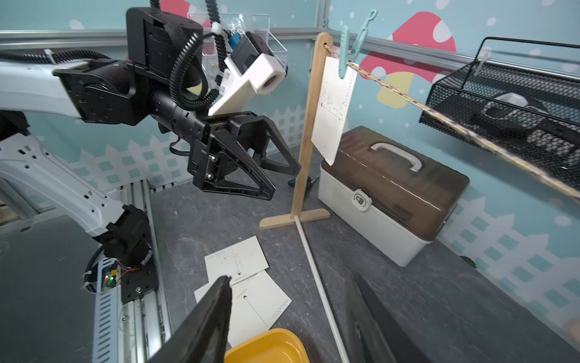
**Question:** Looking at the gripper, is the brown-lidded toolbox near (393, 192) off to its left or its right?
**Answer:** Right.

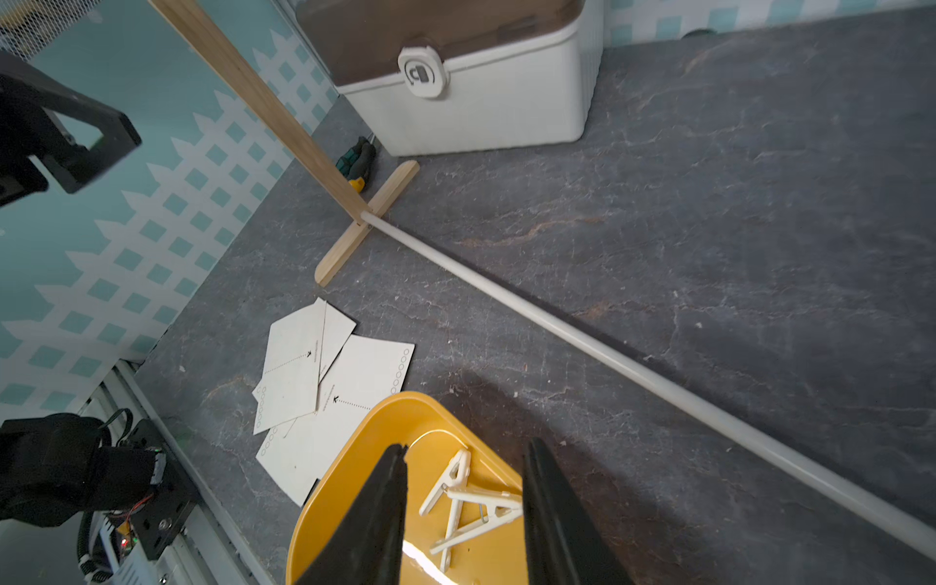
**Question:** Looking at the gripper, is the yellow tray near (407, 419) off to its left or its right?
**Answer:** Left.

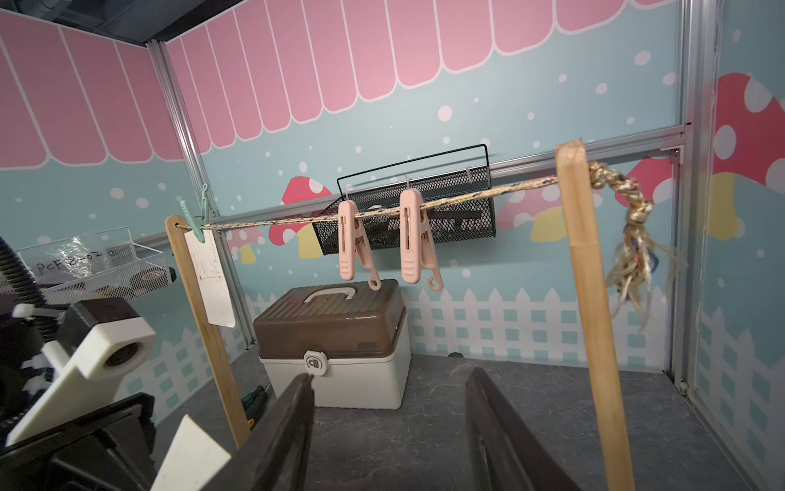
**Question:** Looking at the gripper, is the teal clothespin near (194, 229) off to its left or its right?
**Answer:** Left.

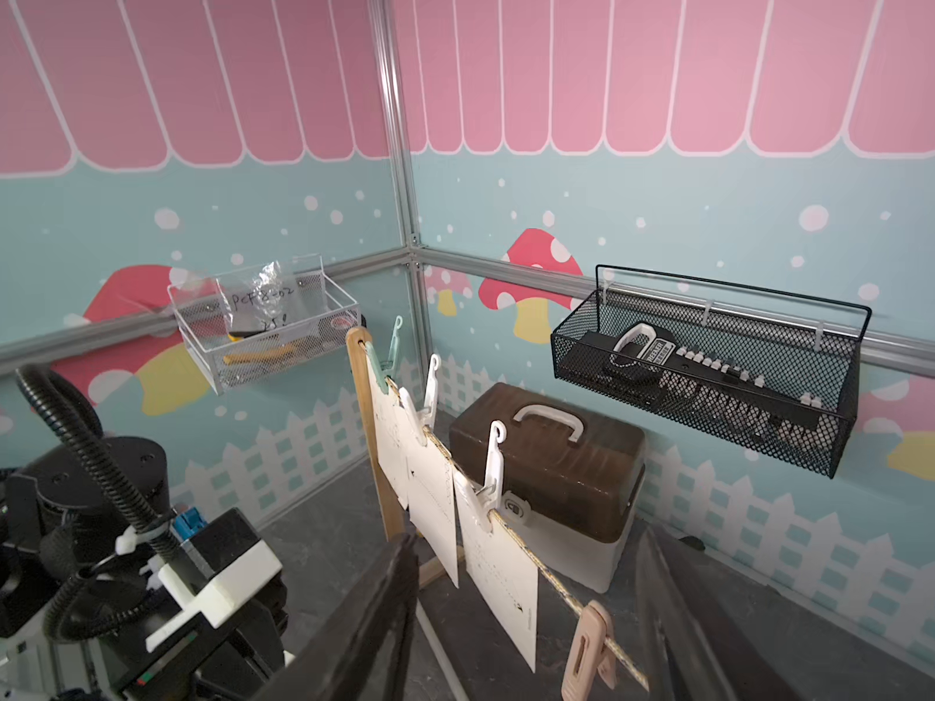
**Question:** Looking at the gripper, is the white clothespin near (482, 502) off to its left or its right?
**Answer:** Left.

